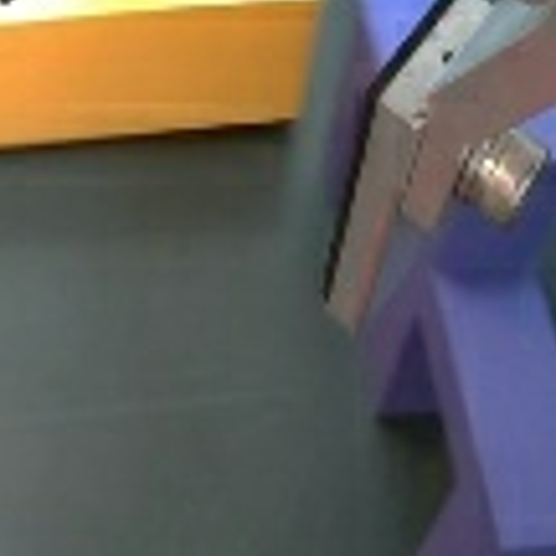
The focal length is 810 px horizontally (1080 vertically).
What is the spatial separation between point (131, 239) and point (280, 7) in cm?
8.7

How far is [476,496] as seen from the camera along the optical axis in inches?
8.57

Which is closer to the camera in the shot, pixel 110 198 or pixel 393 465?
pixel 393 465

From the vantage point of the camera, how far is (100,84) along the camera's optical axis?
0.31 metres

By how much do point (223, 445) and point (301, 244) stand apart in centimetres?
7.4

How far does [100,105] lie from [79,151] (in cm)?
2.0

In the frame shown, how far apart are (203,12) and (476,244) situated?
12.3 centimetres

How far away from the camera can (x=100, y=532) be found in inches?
10.10

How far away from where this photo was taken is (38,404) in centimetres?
27.3

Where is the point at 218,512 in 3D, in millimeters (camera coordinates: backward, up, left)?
(-267, -58, 20)

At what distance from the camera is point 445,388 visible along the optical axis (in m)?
0.23

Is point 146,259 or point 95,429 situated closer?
point 95,429

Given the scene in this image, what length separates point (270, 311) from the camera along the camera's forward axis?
30.6 cm

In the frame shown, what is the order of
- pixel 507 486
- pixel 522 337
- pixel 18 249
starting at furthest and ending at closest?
1. pixel 18 249
2. pixel 522 337
3. pixel 507 486

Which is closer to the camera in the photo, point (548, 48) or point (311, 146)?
point (548, 48)

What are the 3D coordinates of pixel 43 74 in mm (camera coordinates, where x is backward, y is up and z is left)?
(-298, 59, 90)

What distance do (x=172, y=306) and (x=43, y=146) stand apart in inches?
3.13

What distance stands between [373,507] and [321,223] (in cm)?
9.1

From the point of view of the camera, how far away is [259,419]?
0.936ft

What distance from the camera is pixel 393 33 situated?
0.930ft

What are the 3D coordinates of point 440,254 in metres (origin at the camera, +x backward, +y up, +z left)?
(-0.236, 0.005, -0.044)

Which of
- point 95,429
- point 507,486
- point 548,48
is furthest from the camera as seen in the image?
point 95,429

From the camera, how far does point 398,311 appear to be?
10.50 inches
